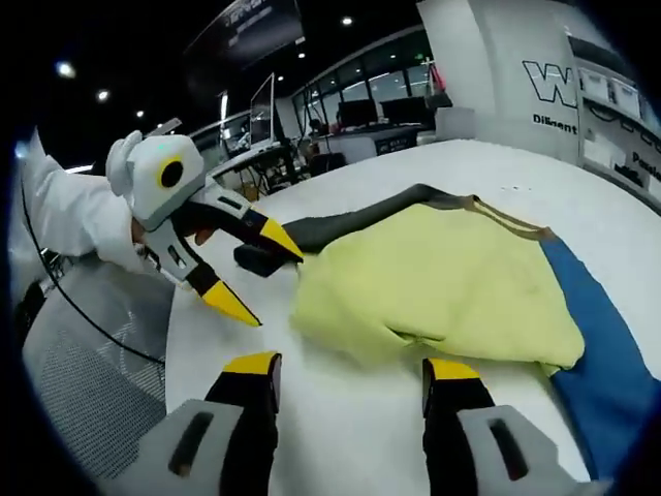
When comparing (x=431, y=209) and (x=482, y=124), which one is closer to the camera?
(x=431, y=209)

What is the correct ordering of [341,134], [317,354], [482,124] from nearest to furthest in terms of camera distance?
[317,354] → [482,124] → [341,134]

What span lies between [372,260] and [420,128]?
2449 mm

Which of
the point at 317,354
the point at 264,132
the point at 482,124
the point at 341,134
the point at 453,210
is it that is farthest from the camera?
the point at 341,134

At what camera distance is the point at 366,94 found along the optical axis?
11.431ft

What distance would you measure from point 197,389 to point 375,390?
0.476 ft

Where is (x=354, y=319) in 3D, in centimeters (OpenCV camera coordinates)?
(0.6, 3.5, 12.0)

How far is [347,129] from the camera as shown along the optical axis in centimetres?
255.5

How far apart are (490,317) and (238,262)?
0.296 metres

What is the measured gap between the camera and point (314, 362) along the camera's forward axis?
14.0 cm

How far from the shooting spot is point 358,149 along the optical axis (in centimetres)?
210.7

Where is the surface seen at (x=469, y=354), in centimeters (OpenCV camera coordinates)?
(6.9, 5.3, 9.7)

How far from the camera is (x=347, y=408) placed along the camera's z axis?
0.107m

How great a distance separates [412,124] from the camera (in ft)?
6.806

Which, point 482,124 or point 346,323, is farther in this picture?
point 482,124

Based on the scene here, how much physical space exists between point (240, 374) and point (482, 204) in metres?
0.343

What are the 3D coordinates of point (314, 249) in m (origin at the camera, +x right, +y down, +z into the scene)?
(-0.033, -0.010, 0.244)

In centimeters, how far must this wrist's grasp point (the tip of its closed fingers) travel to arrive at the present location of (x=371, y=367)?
1.6

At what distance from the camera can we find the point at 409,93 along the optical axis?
2.779m

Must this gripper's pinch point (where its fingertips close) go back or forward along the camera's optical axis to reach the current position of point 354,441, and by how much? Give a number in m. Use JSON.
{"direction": "back", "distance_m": 0.039}

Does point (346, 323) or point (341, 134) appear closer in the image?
point (346, 323)

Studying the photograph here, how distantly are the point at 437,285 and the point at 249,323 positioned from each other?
0.448 feet

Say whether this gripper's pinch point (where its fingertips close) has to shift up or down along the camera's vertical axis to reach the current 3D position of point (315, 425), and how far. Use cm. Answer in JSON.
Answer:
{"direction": "down", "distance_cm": 4.3}

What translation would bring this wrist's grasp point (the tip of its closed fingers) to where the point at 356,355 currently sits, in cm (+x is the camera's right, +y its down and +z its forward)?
(-0.3, 0.7, 0.2)

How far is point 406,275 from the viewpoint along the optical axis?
0.139m

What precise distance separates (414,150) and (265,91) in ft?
1.837

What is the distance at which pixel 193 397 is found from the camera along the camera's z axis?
121 mm
